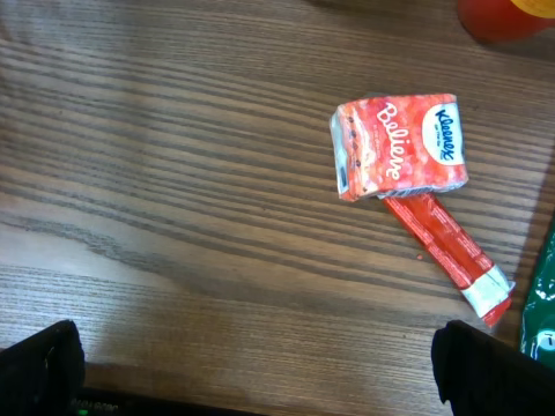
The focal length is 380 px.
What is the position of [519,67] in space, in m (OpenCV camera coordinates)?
(0.155, -0.090, 0.244)

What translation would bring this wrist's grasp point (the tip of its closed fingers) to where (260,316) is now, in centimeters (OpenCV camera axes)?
(-0.8, 4.1, 16.5)

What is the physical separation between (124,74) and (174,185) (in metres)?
0.08

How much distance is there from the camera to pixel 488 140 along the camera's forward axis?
24.9 centimetres

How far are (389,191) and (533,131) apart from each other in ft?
0.38

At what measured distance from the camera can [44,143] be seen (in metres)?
0.24

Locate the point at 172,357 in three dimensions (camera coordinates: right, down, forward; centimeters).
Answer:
(-7.5, 10.6, 26.3)

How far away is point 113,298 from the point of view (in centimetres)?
25.7

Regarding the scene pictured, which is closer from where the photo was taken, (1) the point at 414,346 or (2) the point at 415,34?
(2) the point at 415,34

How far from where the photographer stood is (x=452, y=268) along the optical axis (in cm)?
24.8

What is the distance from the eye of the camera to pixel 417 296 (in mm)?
261

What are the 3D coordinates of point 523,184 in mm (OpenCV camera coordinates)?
(163, -16, 253)

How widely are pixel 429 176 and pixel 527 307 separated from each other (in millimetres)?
126

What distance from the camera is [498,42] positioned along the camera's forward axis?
0.793ft

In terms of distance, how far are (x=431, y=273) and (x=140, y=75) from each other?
0.23 m

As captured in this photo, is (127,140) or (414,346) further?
(414,346)

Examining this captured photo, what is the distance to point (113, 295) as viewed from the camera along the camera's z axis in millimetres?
257

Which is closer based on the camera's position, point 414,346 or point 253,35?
point 253,35

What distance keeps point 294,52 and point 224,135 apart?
0.07 m

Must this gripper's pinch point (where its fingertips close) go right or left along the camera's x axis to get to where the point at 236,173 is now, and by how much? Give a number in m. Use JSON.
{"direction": "left", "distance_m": 0.023}

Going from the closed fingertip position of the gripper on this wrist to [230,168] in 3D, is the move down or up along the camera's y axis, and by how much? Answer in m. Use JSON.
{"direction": "up", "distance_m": 0.060}

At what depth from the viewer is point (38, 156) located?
24.4 centimetres

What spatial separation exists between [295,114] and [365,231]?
91 mm

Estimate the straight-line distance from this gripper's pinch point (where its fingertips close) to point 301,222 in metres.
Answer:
0.16

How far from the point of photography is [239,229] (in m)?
0.25
